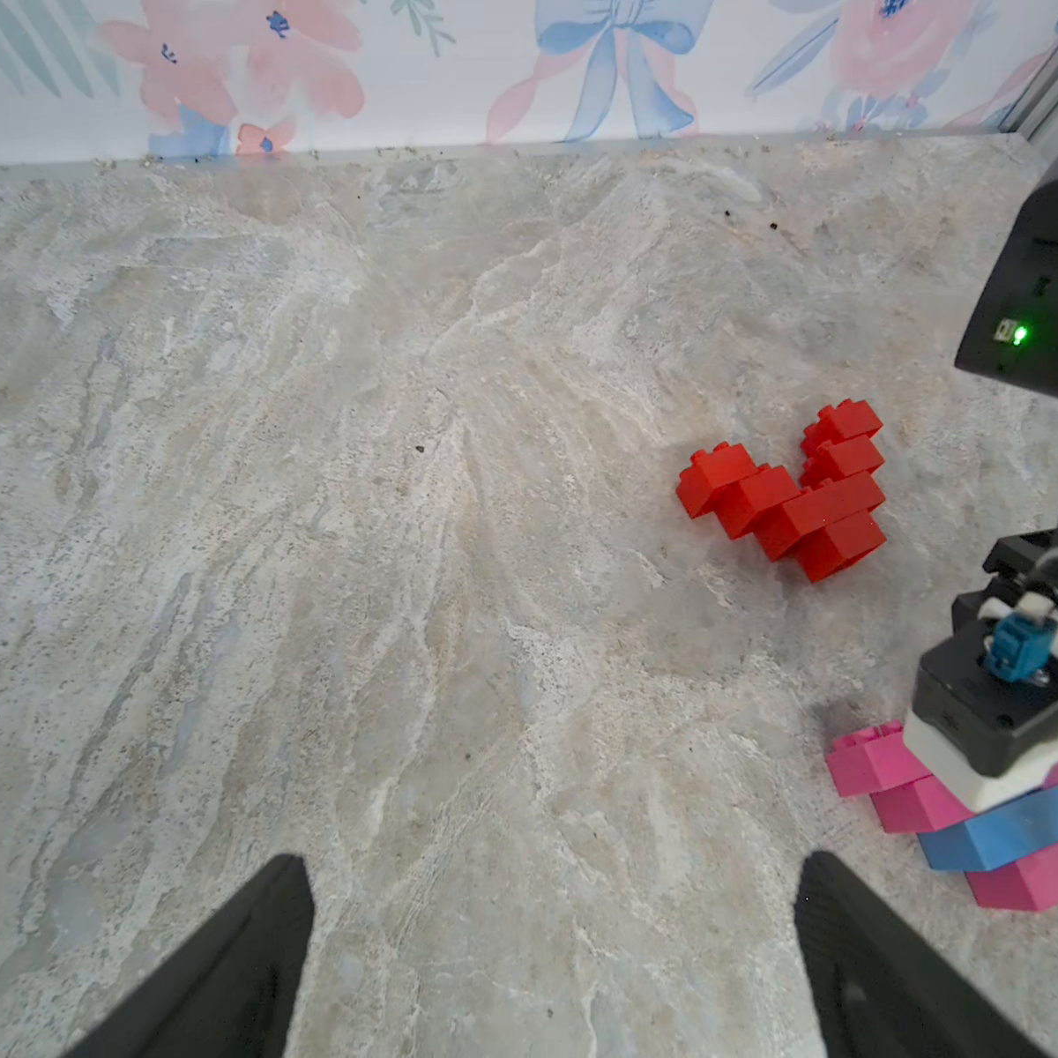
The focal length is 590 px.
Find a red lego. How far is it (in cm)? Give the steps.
Pixel: (785, 495)
Opposite edges: (721, 521), (787, 473)
Span in pixels = √((787 − 721)² + (521 − 473)²) = 82 px
Real span ≈ 4.2 cm
Distance = focal length × real span ÷ span in pixels = 590 × 4.2 ÷ 82 = 30.2 cm
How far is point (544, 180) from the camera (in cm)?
44.0
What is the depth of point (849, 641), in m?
0.322
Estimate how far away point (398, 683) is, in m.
0.268
